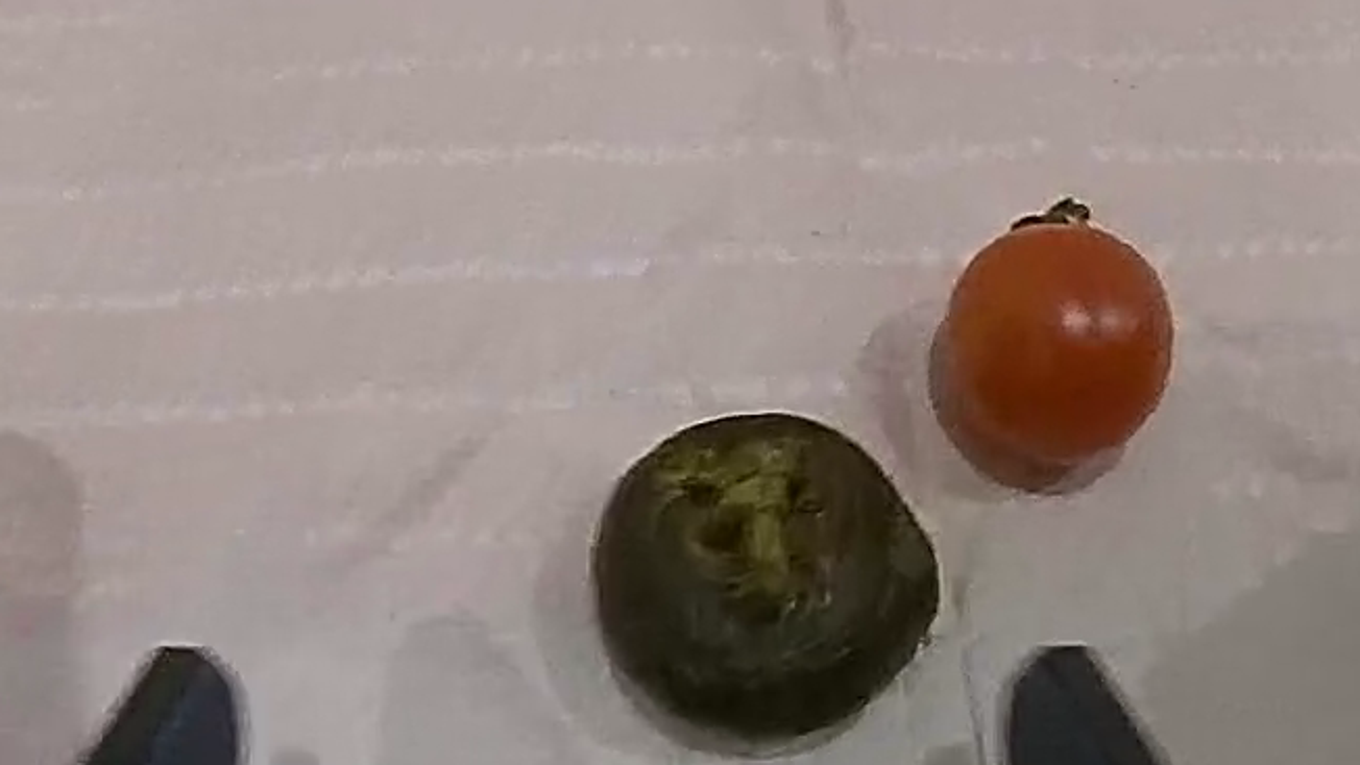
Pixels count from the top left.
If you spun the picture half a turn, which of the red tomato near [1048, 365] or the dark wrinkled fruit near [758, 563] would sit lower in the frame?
The red tomato
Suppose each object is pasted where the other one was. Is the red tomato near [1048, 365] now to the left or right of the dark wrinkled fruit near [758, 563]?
Left
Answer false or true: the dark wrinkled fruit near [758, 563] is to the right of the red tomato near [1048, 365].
False
